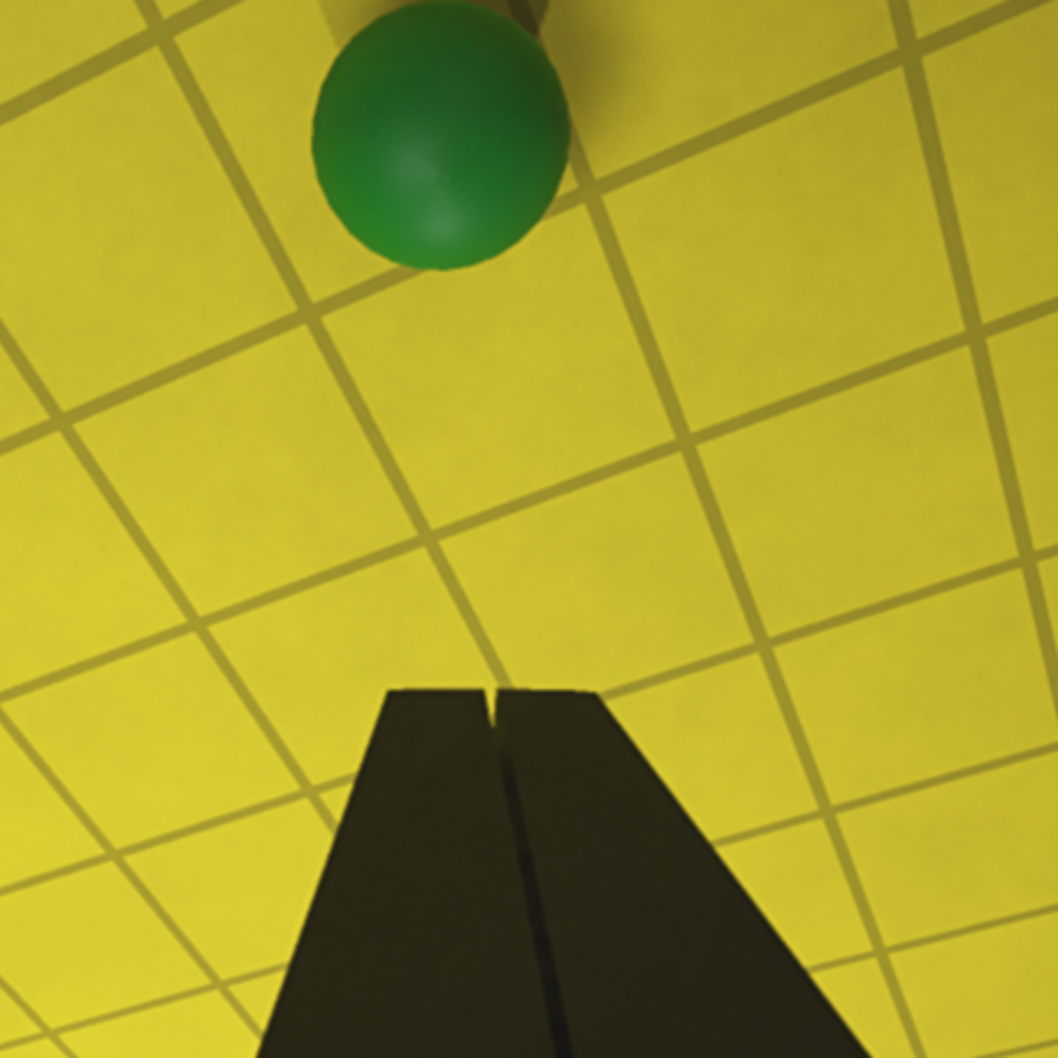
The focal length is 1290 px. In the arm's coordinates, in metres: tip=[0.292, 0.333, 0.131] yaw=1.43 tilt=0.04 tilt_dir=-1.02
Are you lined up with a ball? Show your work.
Ball: pixel (441, 135)
Spot straight below the gripper: (449, 204)
Gap right in the picture ~ -0.001 m
Gap up in the picture ~ 0.010 m
Picture right, in the arm's axes = (cos(yaw), sin(yaw)) = (cos(1.43), sin(1.43)) = (0.140, 0.990)
Picture up, in the arm's axes = (-sin(yaw), cos(yaw)) = (-0.990, 0.140)
Move = gap right * picture right + gap up * picture up = -0.001 * (0.140, 0.990) + 0.010 * (-0.990, 0.140) = (-0.010, 0.000) m
New position = tip + move = (0.292, 0.333) + (-0.010, 0.000) = (0.282, 0.333) m
Distance to move = sqrt((-0.010)**2 + 0.000**2) = 0.010 m
Lined up (within 0.02 m)? 0.010 < 0.02, so yes
